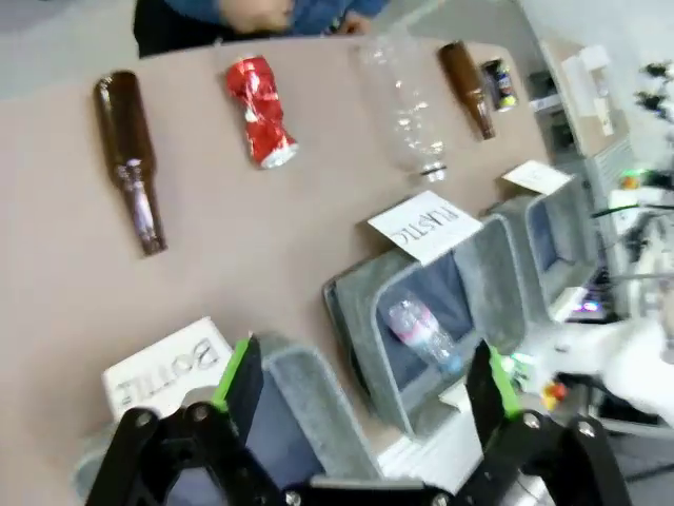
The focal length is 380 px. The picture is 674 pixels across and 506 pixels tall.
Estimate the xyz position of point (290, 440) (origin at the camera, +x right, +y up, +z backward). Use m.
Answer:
(-0.058, -0.225, -0.437)

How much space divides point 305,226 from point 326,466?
31.2 centimetres

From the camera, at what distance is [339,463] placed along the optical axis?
440 millimetres

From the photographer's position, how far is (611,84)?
1857 mm

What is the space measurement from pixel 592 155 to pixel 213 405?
6.051 feet

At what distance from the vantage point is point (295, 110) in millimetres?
476

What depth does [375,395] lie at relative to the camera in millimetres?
458

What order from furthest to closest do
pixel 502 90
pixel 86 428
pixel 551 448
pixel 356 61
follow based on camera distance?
1. pixel 502 90
2. pixel 356 61
3. pixel 86 428
4. pixel 551 448

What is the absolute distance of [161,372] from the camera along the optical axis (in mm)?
333

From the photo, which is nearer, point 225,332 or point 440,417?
point 225,332

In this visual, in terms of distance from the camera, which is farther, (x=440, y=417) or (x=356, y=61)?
(x=356, y=61)

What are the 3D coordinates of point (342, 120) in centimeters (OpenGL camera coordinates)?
(0.8, 19.4, -51.4)

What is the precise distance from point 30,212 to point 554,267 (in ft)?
3.101

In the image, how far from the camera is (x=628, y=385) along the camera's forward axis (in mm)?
586

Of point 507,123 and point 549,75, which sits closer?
point 507,123

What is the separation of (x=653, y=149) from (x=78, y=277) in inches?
130.24

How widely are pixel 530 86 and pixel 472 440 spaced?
2.602 m

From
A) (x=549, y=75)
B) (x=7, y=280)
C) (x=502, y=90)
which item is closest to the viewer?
(x=7, y=280)

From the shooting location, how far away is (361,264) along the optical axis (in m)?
0.514

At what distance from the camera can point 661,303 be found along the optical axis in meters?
1.726

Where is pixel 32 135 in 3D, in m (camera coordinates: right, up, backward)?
(-0.330, 0.133, -0.302)

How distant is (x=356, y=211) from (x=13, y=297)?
43.7cm

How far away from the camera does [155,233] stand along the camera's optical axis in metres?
0.347
